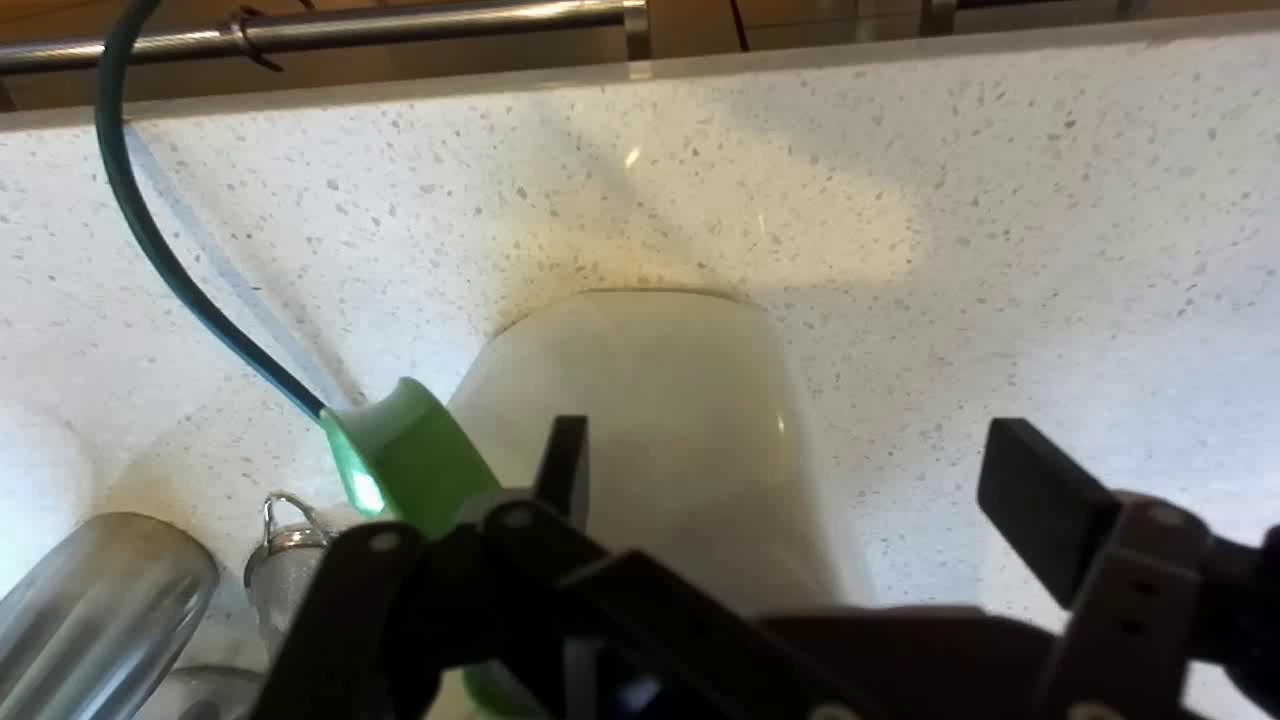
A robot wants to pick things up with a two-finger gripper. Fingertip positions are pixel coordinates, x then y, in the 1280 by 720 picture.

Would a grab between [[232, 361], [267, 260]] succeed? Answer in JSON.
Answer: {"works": true}

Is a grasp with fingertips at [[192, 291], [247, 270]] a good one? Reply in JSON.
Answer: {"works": true}

